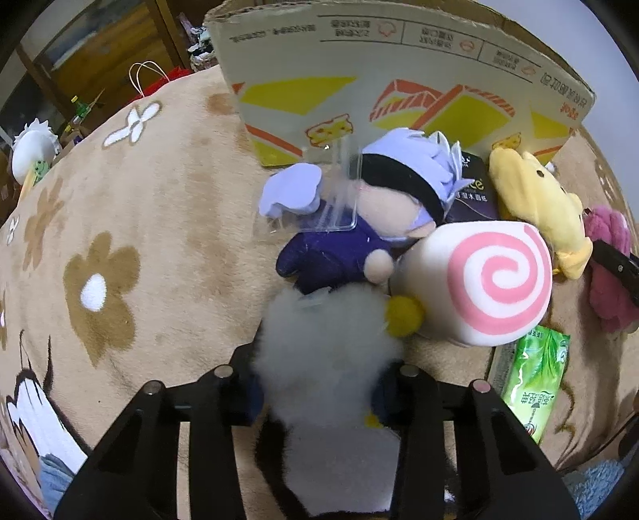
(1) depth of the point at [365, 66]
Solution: 3.4 inches.
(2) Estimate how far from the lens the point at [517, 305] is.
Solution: 3.0 inches.
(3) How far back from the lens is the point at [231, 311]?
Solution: 5.2 inches.
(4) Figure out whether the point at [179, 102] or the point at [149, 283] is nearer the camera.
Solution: The point at [149, 283].
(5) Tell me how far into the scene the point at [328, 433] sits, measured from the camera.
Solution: 4.3 inches.
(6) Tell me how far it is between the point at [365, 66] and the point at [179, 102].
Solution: 9.2 inches.
